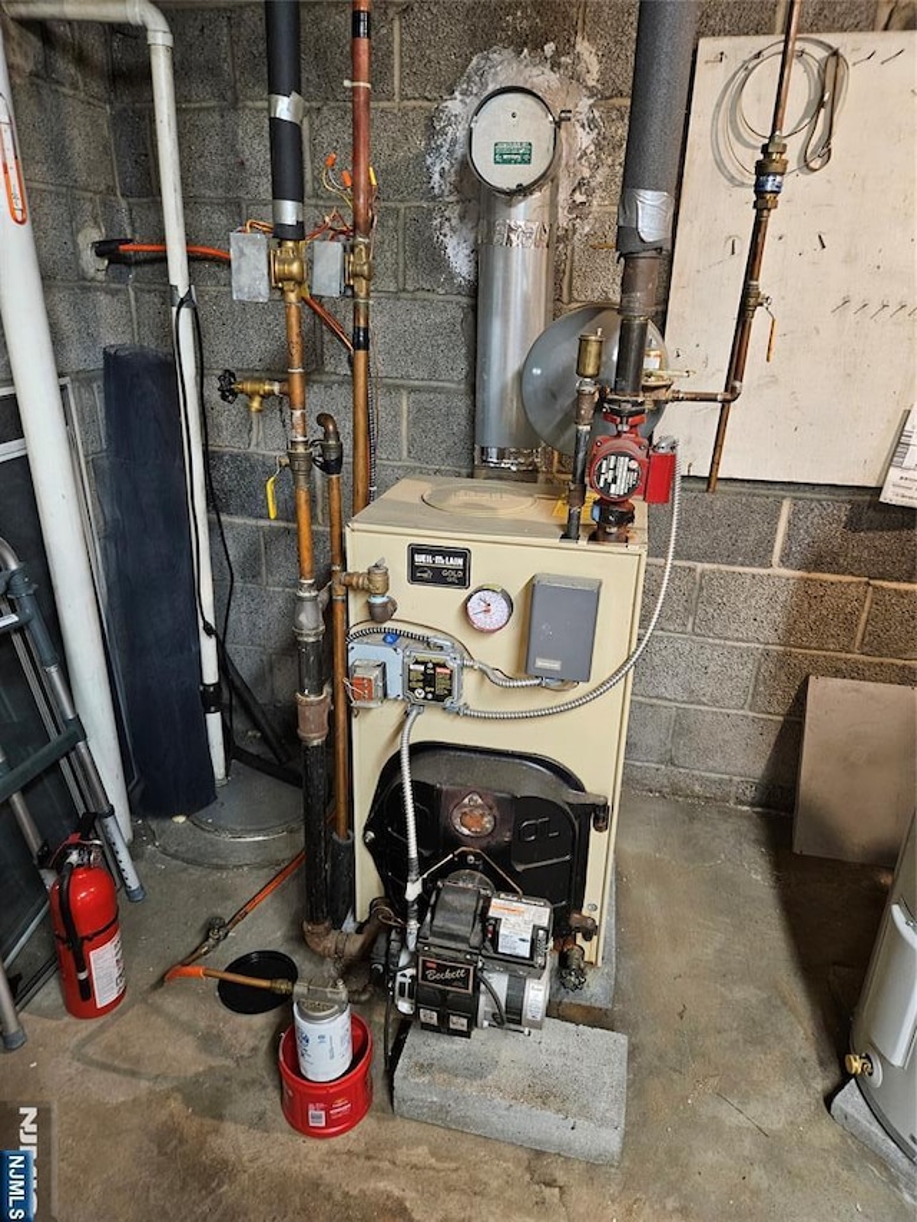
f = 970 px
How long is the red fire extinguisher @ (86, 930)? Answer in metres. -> 0.35
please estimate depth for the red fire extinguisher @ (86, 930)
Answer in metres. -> 1.85
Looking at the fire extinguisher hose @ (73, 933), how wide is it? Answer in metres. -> 0.02
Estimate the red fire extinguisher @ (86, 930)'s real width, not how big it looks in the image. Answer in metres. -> 0.12
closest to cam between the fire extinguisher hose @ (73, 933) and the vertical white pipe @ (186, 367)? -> fire extinguisher hose
